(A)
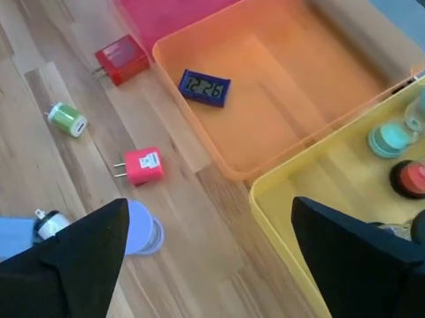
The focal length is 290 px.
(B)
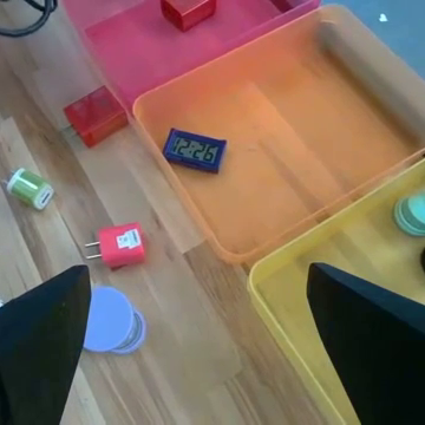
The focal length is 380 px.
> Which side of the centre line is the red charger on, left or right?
left
